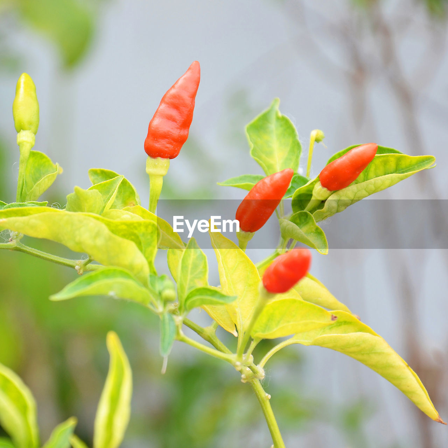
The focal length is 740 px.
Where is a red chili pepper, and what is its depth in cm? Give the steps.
Position in the image: (173, 116)
Edge pixels: (155, 157), (196, 61)
Size in pixels = √((196 − 155)² + (157 − 61)²) = 104 px
True size ≈ 3.0 cm
Depth = focal length × true size / size in pixels = 740 × 3.0 / 104 = 21.3 cm
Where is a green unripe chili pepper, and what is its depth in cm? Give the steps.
Position in the image: (25, 123)
Edge pixels: (21, 201), (27, 74)
Size in pixels = √((27 − 21)² + (201 − 74)²) = 127 px
True size ≈ 3.9 cm
Depth = focal length × true size / size in pixels = 740 × 3.9 / 127 = 22.7 cm
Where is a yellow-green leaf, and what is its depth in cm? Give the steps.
Position in the image: (374, 180)
Edge pixels: (313, 214), (431, 155)
Size in pixels = √((431 − 313)² + (214 − 155)²) = 132 px
True size ≈ 3.8 cm
Depth = focal length × true size / size in pixels = 740 × 3.8 / 132 = 21.3 cm
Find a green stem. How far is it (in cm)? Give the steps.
Position in the image: (25, 155)
Edge pixels: (18, 201), (27, 131)
Size in pixels = √((27 − 18)² + (201 − 131)²) = 71 px
True size ≈ 2.2 cm
Depth = focal length × true size / size in pixels = 740 × 2.2 / 71 = 22.9 cm
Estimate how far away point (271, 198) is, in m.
0.203
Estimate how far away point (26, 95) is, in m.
0.225
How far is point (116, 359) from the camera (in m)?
0.150
